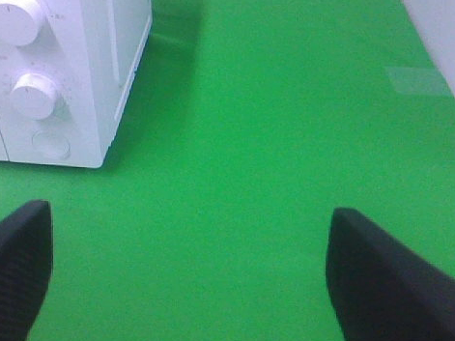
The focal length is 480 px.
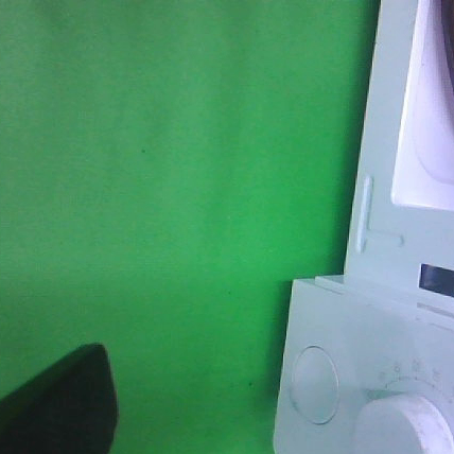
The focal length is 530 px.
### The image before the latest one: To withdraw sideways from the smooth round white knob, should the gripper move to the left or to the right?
Right

